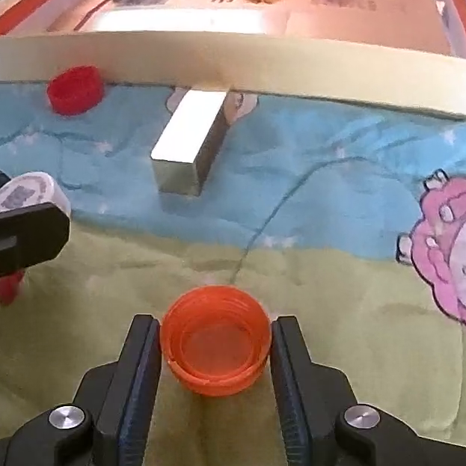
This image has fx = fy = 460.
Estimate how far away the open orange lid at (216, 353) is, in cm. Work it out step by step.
Actual size ≈ 3.0 cm
Edges: (216, 286), (216, 398)
Apparent size = 398 − 286 = 112 px
Distance = focal length × actual size ÷ apparent size = 460 × 3.0 ÷ 112 = 12.3 cm
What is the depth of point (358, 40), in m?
0.254
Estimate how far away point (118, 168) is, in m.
0.200
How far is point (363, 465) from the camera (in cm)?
6.7
